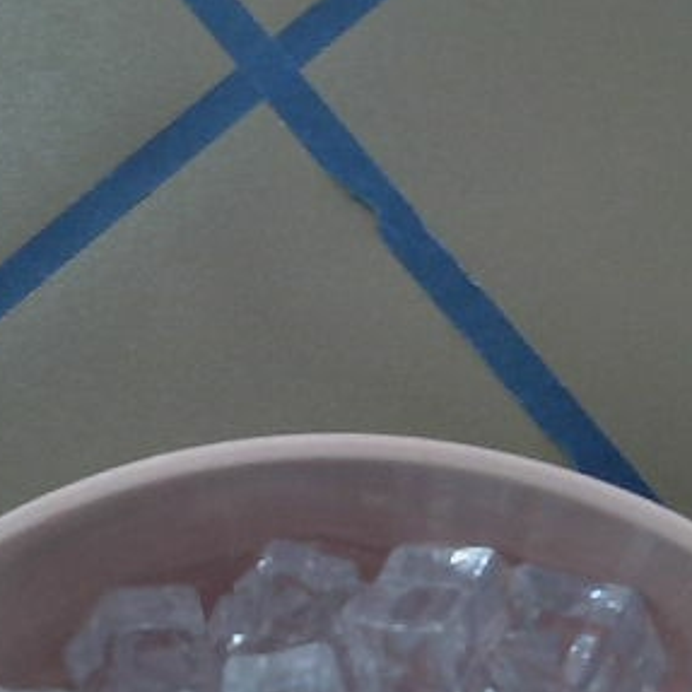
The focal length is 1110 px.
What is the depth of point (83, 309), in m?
0.259
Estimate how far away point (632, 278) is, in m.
0.244
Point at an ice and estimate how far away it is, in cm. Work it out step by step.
Pixel: (141, 649)
Opposite edges: (68, 663), (212, 641)
Size in the image = sqrt((212 - 68)^2 + (663 - 641)^2) = 146 px
Actual size ≈ 2.7 cm
Distance = focal length * actual size / size in the image = 1110 * 2.7 / 146 = 20.5 cm
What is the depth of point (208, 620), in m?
0.205
